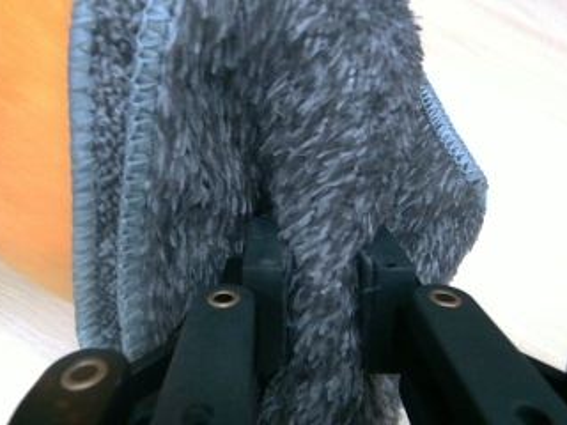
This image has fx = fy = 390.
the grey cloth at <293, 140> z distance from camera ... 8.1 centimeters
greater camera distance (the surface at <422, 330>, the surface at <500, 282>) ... The surface at <500, 282>
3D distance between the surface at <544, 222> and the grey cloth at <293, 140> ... 19.1 centimeters
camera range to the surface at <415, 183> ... 10.0 centimeters
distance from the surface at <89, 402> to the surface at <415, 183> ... 8.4 centimeters
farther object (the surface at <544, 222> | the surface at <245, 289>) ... The surface at <544, 222>
